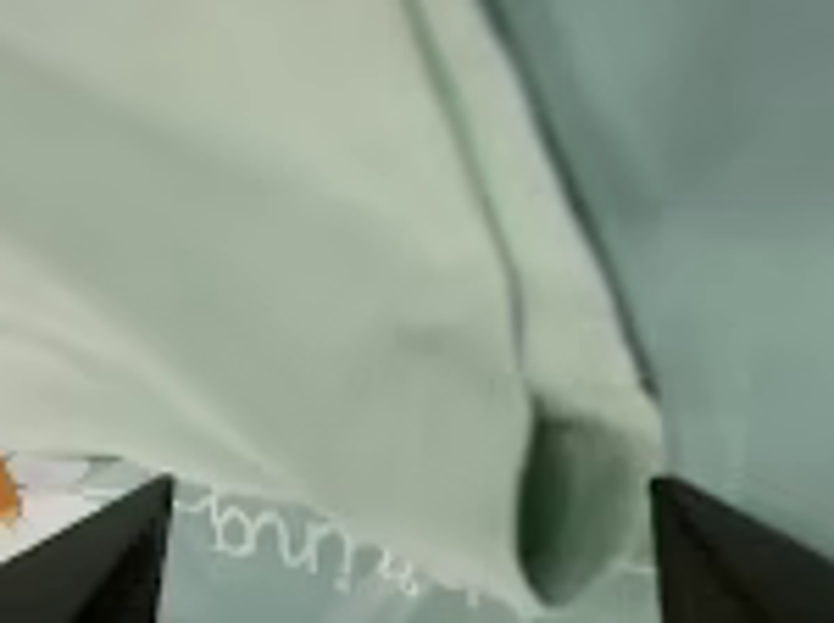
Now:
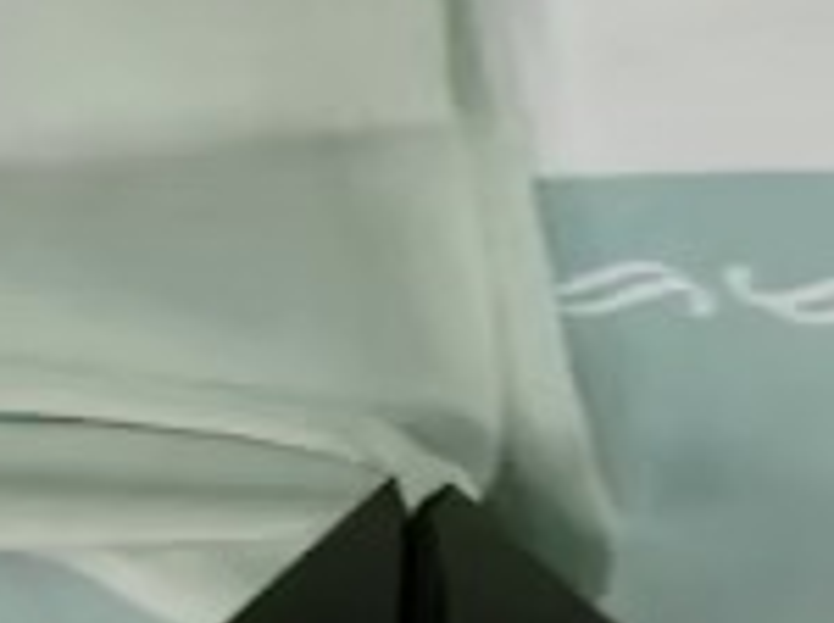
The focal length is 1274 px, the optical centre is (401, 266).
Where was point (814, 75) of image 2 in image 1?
out of view
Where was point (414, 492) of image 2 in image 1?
moved
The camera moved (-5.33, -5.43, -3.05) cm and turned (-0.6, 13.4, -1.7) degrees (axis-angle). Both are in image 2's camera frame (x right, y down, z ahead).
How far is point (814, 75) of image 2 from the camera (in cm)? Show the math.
Same point in image 1: out of view, so can't triangulate
Depth by eye: about 16.5 cm
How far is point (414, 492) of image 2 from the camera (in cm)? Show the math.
Same point in image 1: it moved, so can't triangulate
Depth by eye: about 19.0 cm
